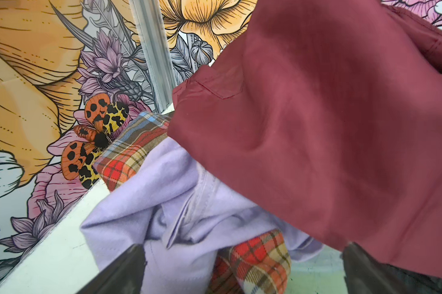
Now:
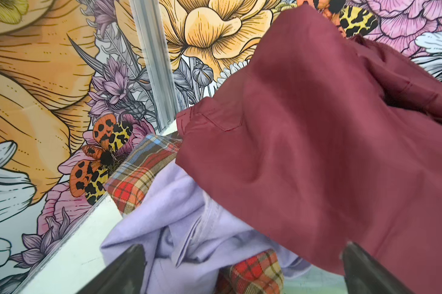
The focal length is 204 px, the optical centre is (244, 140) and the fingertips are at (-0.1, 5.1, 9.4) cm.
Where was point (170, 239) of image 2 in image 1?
[163, 220]
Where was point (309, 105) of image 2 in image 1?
[324, 55]
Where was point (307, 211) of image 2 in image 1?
[320, 183]
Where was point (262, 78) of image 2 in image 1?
[266, 31]
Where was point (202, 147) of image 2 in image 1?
[196, 115]
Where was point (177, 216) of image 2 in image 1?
[170, 194]
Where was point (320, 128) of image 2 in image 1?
[338, 82]
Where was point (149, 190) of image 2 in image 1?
[141, 168]
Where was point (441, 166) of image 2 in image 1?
out of view
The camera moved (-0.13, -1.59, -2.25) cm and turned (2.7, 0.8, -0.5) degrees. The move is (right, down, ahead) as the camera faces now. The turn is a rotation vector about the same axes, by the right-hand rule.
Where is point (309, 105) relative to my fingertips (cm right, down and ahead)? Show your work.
Match in image 1: (324, 55)
Lens distortion: small
Without the rotation = (324, 55) rotated by (-2.7, -0.8, 0.5) degrees = (320, 67)
Shift in y = 67 − 105 = -38 px
Pixels from centre = 67 − 140 = -73 px
Depth = (focal length × move down − pixels from centre × move ahead) ÷ shift = (204 × (-1.59) − (-73) × (-2.25)) ÷ (-38) = (-324.36 − 164.25) ÷ (-38) = -488.61 ÷ (-38) = 12.9 cm
Right of the camera = (x − centre x) × depth ÷ focal length = (309 − 244) × 12.9 ÷ 204 = 4.1 cm
Down from the camera = (y − centre y) × depth ÷ focal length = (105 − 140) × 12.9 ÷ 204 = -2.2 cm
Offset = (right, down, depth) − fingertips = (4.1, -2.2, 12.9) − (-0.1, 5.1, 9.4) = (4.2, -7.3, 3.5) cm
Would closing now pinch that exact spot? no
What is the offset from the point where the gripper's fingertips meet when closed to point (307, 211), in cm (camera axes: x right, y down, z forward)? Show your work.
Match in image 1: (320, 183)
Lens distortion: small, but non-square pixels can throw off triangulation
Depth ≈ 13.2 cm
Right of the camera ≈ 4.1 cm
Down from the camera ≈ 4.3 cm
Offset = (right, down, depth) − fingertips = (4.1, 4.3, 13.2) − (-0.1, 5.1, 9.4) = (4.2, -0.8, 3.8) cm
Would closing now pinch that exact spot? no
